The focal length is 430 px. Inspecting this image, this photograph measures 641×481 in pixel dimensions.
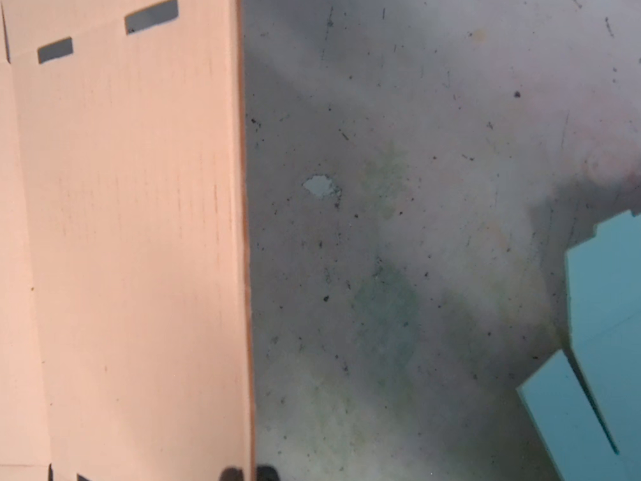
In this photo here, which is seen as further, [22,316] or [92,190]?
[22,316]

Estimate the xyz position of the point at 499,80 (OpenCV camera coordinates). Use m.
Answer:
(0.084, -0.072, 0.229)

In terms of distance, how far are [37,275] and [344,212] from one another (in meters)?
0.13

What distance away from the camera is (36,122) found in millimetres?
143

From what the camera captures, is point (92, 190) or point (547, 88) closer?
point (92, 190)

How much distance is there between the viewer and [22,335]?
0.520ft

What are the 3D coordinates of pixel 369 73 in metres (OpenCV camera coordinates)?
(0.022, -0.074, 0.214)

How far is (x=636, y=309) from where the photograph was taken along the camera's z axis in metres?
0.22

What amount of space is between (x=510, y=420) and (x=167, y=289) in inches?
6.70

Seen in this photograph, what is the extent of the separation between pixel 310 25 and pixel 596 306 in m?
0.17

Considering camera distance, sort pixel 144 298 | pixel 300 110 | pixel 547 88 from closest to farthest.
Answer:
pixel 144 298
pixel 300 110
pixel 547 88

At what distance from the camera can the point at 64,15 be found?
0.415 ft

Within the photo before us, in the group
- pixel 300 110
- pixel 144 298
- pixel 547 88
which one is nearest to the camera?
pixel 144 298

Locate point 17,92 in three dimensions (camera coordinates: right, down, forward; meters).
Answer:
(-0.116, -0.053, 0.148)

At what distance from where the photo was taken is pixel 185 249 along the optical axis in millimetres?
111

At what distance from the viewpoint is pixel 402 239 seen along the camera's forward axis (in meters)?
0.21

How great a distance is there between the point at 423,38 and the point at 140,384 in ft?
0.64

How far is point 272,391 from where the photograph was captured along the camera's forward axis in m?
0.19

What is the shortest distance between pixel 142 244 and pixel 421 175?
5.50 inches

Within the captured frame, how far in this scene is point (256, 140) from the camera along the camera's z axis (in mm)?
198

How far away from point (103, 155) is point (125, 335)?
0.176 feet

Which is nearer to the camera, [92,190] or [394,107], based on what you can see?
[92,190]

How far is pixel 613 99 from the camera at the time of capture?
242mm
